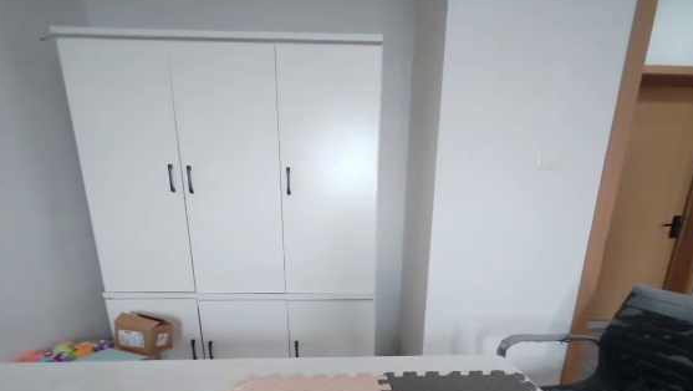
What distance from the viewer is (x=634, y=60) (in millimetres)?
1416

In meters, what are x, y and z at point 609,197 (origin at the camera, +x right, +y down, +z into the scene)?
(0.984, 0.016, 1.460)

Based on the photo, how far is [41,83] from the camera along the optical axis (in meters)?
1.434

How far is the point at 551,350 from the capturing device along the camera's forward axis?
1461 mm

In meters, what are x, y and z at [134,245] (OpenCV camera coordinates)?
(-0.852, 0.273, 1.576)

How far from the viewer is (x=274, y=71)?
150.3 cm

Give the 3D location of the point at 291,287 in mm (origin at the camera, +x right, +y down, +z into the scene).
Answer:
(-233, 507, 1572)

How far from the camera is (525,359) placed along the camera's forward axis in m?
1.430

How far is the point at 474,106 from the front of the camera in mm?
1389

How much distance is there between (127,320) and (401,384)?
4.171 ft

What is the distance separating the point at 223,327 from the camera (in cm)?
160.7

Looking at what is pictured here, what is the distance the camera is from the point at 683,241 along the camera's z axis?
3.237 metres

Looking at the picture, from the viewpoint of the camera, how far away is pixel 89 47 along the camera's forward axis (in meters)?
1.486
